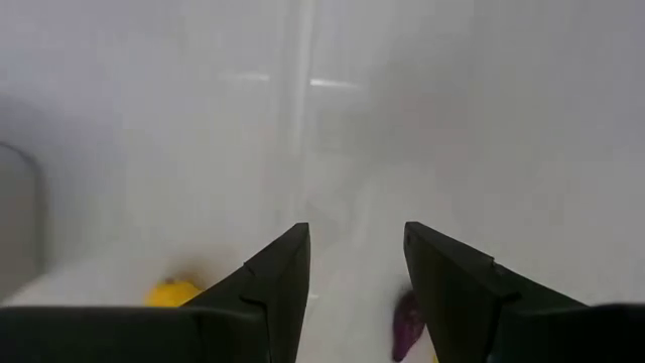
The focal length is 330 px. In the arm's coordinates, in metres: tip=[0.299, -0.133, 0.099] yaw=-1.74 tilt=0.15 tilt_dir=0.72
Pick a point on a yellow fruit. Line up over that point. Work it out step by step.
Yellow fruit: pixel (173, 293)
Going straight down, the gripper lands at: (361, 174)
Error right in the picture ≈ -0.133 m
Error up in the picture ≈ -0.090 m
Picture right, in the arm's axes = (cos(yaw), sin(yaw)) = (cos(-1.74), sin(-1.74)) = (-0.168, -0.986)
Picture up, in the arm's axes = (-sin(yaw), cos(yaw)) = (0.986, -0.168)
Move = error right × picture right + error up × picture up = -0.133 × (-0.168, -0.986) + (-0.090) × (0.986, -0.168) = (-0.066, 0.146) m
New position = tip + move = (0.299, -0.133) + (-0.066, 0.146) = (0.233, 0.013) m
Length of the move = √((-0.066)² + 0.146²) = 0.160 m
Lined up already (within 0.02 m)? 0.160 ≥ 0.02, so no
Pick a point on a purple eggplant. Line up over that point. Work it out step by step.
Purple eggplant: pixel (405, 323)
Going straight down, the gripper lands at: (361, 174)
Error right in the picture ≈ 0.032 m
Error up in the picture ≈ -0.097 m
Picture right, in the arm's axes = (cos(yaw), sin(yaw)) = (cos(-1.74), sin(-1.74)) = (-0.168, -0.986)
Picture up, in the arm's axes = (-sin(yaw), cos(yaw)) = (0.986, -0.168)
Move = error right × picture right + error up × picture up = 0.032 × (-0.168, -0.986) + (-0.097) × (0.986, -0.168) = (-0.101, -0.015) m
New position = tip + move = (0.299, -0.133) + (-0.101, -0.015) = (0.198, -0.148) m
Length of the move = √((-0.101)² + (-0.015)²) = 0.102 m
Lined up already (within 0.02 m)? 0.102 ≥ 0.02, so no
